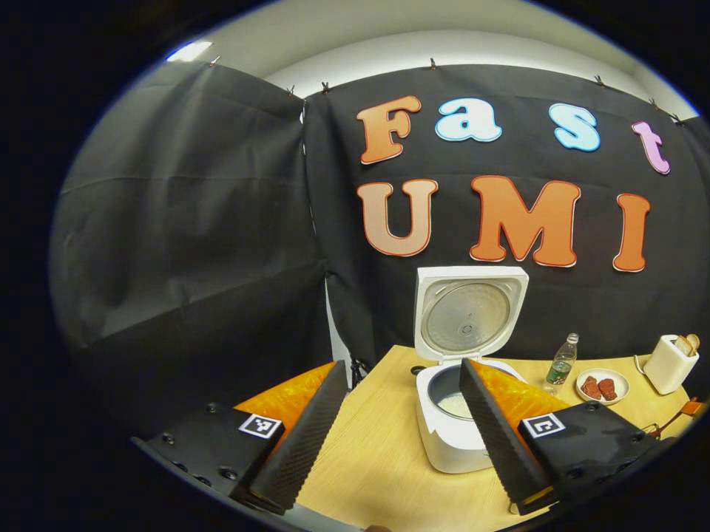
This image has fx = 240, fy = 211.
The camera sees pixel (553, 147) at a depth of 444 mm.
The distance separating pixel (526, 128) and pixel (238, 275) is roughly 1080 mm.
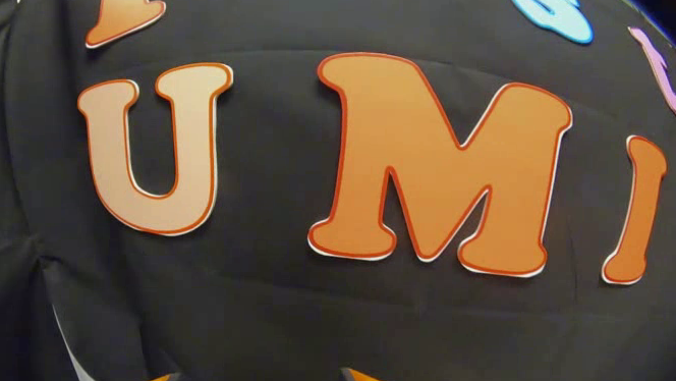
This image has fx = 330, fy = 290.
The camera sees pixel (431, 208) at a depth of 413 mm.
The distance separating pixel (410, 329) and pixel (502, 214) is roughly 232 mm.
